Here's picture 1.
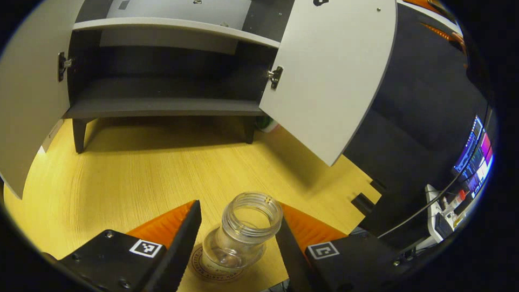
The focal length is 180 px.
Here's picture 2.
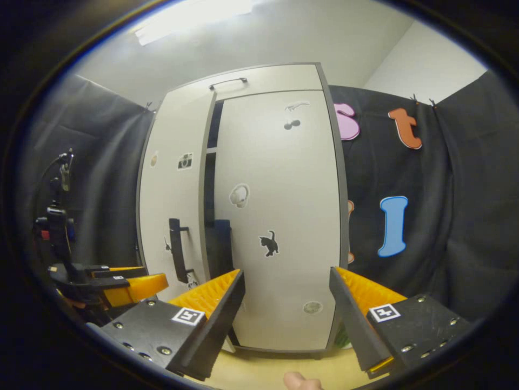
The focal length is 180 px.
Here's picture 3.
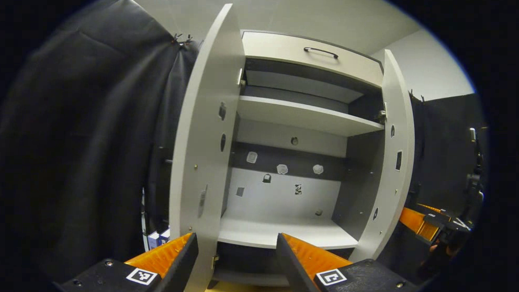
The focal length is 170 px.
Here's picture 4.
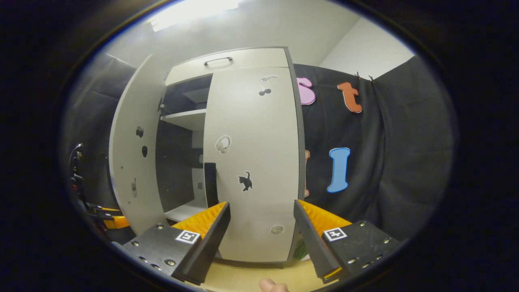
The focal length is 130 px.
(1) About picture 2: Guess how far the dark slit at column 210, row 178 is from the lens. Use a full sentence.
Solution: Along the camera's viewing axis, the dark slit at column 210, row 178 is 38 centimeters out.
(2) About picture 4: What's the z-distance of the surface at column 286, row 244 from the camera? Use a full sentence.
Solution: The depth at the surface at column 286, row 244 is 31 centimeters.
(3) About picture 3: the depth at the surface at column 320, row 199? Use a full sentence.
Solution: Relative to the camera, the surface at column 320, row 199 sits at a depth of 63 centimeters.
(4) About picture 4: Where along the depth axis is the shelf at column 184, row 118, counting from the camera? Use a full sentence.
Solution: The shelf at column 184, row 118 has a depth from the camera of 42 centimeters.
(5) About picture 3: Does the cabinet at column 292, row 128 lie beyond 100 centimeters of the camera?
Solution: no
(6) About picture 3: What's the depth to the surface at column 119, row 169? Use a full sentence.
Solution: Relative to the camera, the surface at column 119, row 169 sits at a depth of 45 centimeters.
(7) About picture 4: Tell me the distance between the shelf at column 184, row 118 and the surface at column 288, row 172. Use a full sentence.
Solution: The direct distance between the shelf at column 184, row 118 and the surface at column 288, row 172 works out to 43 centimeters.
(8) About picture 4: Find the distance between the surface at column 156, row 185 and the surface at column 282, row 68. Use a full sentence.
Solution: The distance from the surface at column 156, row 185 to the surface at column 282, row 68 is 66 centimeters.
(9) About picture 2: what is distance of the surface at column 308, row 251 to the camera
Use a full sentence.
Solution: Measured from the camera, the surface at column 308, row 251 is 31 centimeters away.
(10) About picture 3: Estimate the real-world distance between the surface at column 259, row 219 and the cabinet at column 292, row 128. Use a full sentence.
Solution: The direct distance between the surface at column 259, row 219 and the cabinet at column 292, row 128 works out to 43 centimeters.
